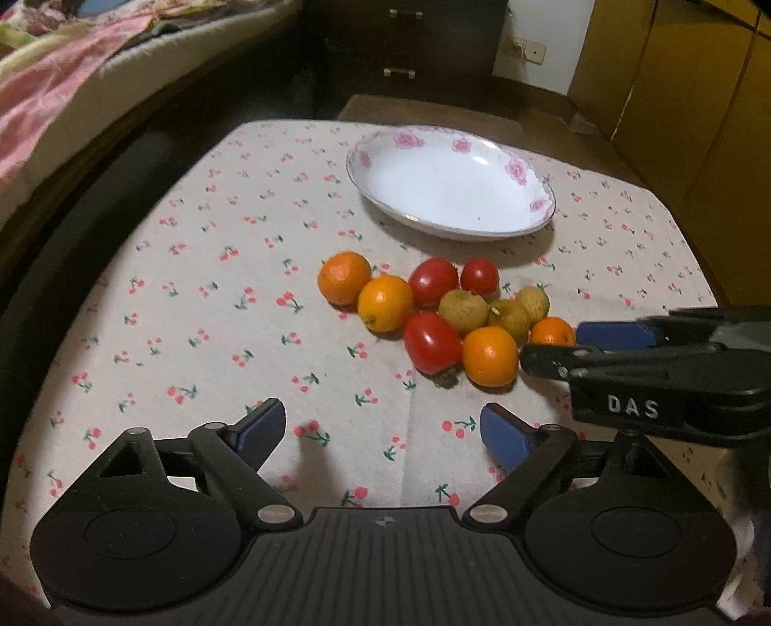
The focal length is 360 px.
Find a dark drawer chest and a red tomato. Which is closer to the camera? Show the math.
Dark drawer chest: at (434, 51), depth ≈ 81.6 cm
Red tomato: at (434, 277), depth ≈ 22.5 cm
Depths: 22.5 < 81.6
Closer: red tomato
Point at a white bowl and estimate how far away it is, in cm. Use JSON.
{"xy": [448, 183], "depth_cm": 32.4}
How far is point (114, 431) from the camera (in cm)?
16.2
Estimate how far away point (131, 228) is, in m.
0.273
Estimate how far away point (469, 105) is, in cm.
95.7
